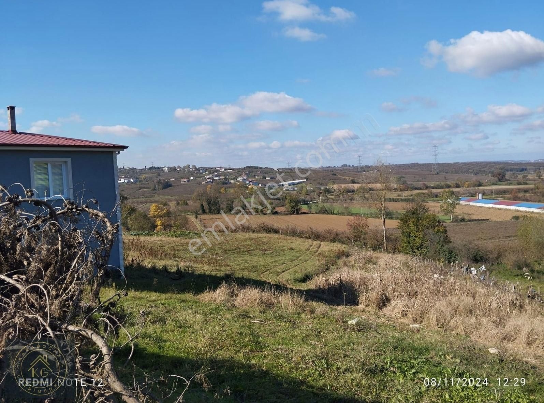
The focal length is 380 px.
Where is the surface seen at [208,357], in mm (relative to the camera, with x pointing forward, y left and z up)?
(5641, 937, -2295)

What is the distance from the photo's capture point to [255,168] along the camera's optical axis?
2719 inches

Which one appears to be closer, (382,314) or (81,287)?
(81,287)

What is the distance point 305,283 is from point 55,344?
13.5 metres

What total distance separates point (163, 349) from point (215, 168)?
6520 centimetres

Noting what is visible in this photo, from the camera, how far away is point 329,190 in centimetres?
5197

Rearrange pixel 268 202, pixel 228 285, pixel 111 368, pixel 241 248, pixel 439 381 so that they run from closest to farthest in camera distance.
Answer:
1. pixel 111 368
2. pixel 439 381
3. pixel 228 285
4. pixel 241 248
5. pixel 268 202

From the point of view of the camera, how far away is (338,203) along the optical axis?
47.5m

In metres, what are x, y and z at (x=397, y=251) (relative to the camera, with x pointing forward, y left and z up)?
(27.36, -8.97, -3.58)

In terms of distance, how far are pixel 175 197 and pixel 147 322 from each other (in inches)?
1627

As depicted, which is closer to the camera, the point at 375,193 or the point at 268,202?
the point at 375,193

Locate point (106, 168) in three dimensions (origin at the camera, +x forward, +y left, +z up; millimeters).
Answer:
(11578, 5006, 988)

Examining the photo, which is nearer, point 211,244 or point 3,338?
point 3,338

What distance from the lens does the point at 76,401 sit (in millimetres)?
2818

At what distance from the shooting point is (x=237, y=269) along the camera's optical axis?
1775cm

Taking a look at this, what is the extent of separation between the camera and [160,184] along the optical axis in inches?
2126

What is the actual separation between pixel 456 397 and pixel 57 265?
4.78 m

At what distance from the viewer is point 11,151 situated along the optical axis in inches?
387

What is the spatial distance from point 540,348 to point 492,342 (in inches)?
29.1

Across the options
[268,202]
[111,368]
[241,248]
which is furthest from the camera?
[268,202]

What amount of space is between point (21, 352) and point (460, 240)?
3061 cm

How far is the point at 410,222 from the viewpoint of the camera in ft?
86.8

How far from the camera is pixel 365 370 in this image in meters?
5.41
